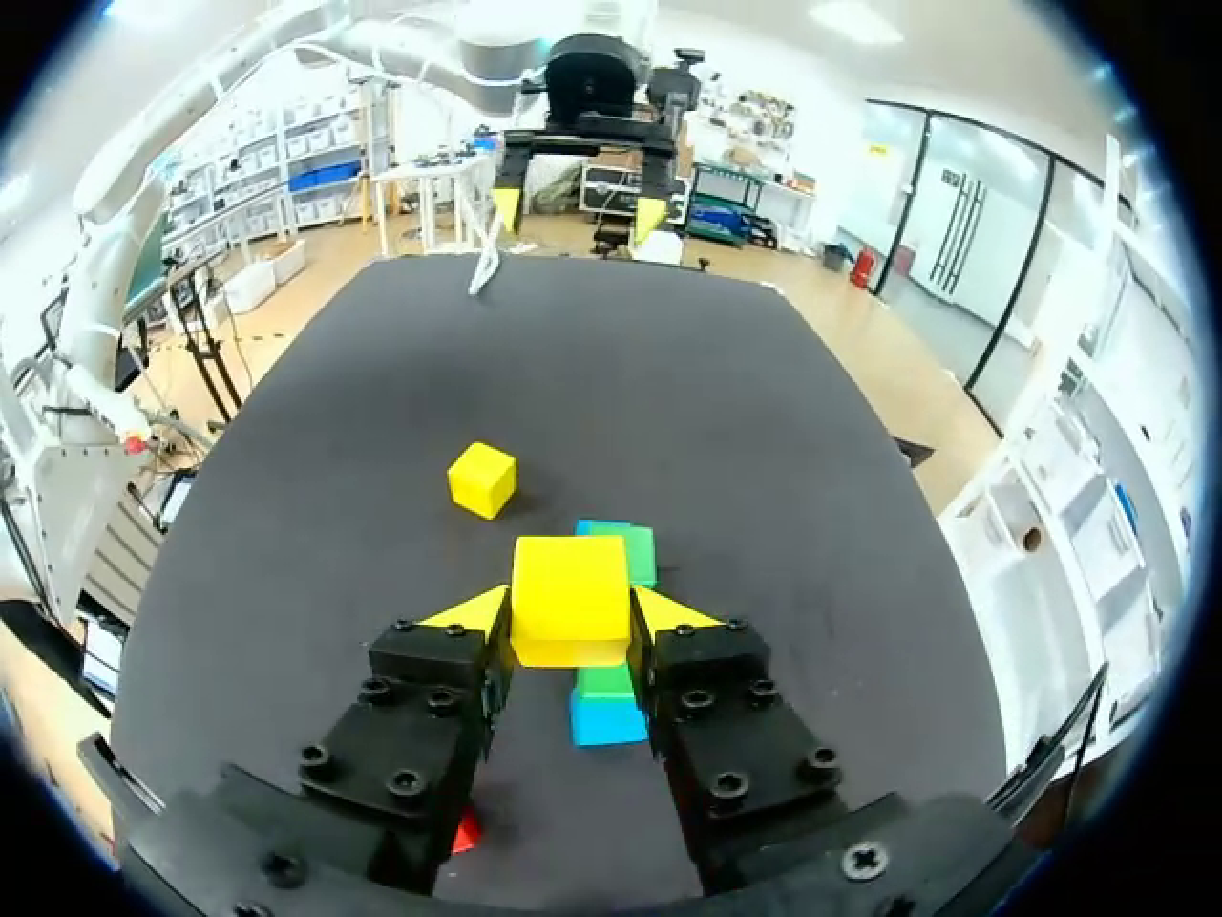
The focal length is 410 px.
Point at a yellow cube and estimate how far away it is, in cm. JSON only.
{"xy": [482, 476], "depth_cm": 23.3}
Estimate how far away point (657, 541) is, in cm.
24.6
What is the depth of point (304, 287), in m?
2.221
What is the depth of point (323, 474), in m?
0.253
